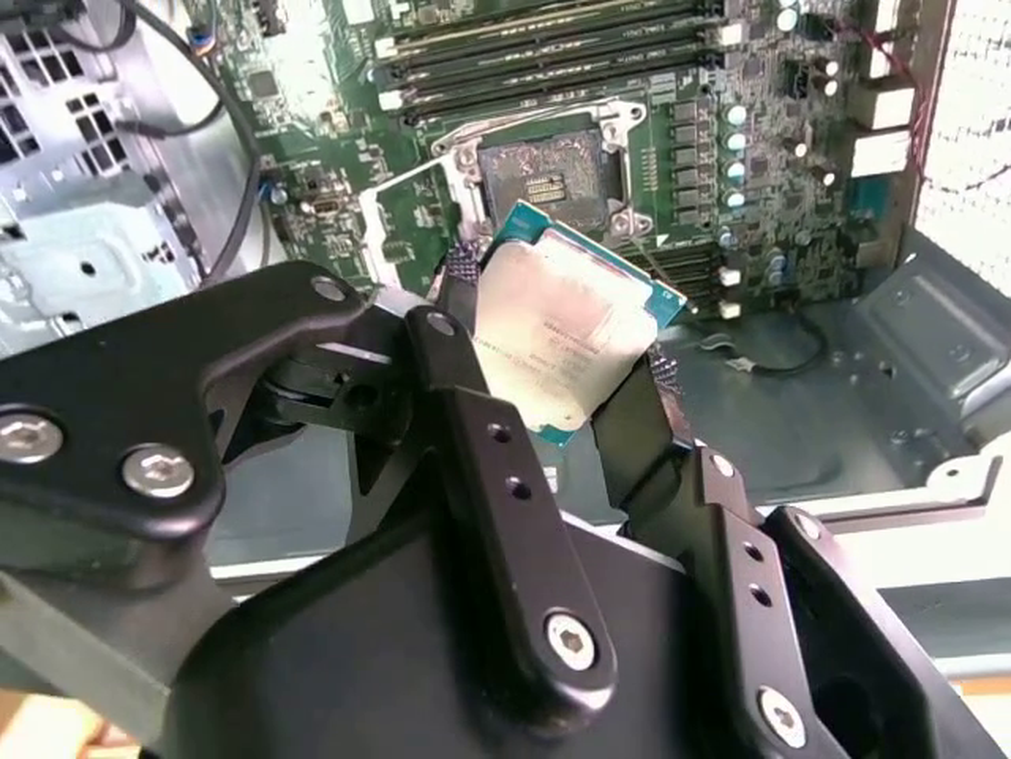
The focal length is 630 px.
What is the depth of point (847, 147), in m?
0.28
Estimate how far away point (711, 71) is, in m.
0.28
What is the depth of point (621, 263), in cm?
14.1
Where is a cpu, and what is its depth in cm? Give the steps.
Position in the image: (569, 339)
Edge pixels: (477, 283), (626, 374)
Size in pixels = √((626 − 477)² + (374 − 283)²) = 175 px
True size ≈ 4.0 cm
Distance from the camera = focal length × true size / size in pixels = 630 × 4.0 / 175 = 14.4 cm
